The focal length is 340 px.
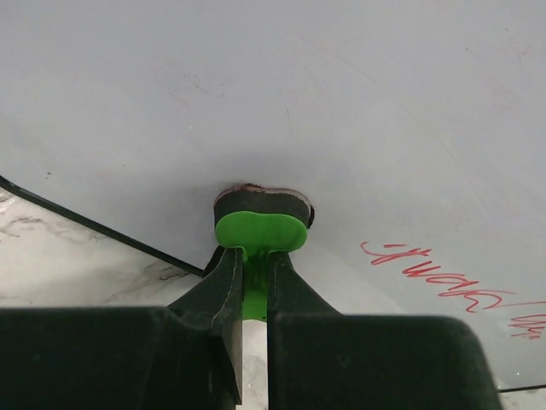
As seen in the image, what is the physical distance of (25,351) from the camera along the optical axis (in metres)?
0.031

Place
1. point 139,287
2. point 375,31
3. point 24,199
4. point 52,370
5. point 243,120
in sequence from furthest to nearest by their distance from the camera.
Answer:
point 139,287, point 24,199, point 243,120, point 375,31, point 52,370

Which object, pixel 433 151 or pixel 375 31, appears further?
pixel 433 151

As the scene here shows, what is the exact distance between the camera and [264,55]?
11.1cm

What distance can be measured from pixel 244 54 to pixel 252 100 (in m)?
0.016

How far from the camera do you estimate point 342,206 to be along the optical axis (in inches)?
5.92

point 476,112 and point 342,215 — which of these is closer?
point 476,112

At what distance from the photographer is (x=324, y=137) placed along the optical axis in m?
0.129

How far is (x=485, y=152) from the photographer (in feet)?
0.431

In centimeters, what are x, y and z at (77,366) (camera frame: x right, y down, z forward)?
(-1.8, 1.4, 3.0)

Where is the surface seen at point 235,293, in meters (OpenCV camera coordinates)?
(-0.012, 0.024, 0.096)

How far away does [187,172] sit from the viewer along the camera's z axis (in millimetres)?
143

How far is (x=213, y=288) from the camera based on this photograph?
0.312 ft

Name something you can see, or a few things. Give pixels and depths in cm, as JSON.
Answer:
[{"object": "red writing", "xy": [444, 278], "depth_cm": 18.4}, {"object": "green eraser", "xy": [259, 231], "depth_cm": 13.3}]

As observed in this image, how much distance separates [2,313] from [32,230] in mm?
141

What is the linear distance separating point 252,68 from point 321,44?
24mm

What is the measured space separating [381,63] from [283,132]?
4.2cm

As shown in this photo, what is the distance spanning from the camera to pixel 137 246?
0.552ft
